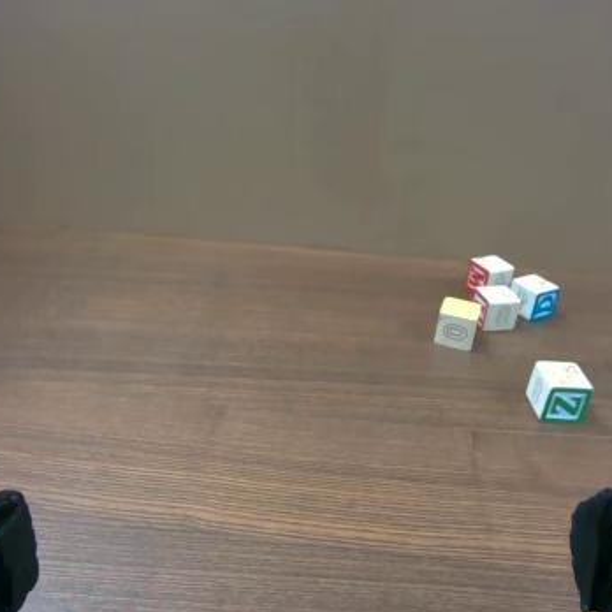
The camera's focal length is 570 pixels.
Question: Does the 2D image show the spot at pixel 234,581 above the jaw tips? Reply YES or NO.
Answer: NO.

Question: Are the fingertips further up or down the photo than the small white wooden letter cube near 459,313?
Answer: Down.

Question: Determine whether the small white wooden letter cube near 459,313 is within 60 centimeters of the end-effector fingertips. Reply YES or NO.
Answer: YES.

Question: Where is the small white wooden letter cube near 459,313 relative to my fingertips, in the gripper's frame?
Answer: 11.6 centimeters right, 12.6 centimeters down, 34.1 centimeters forward.

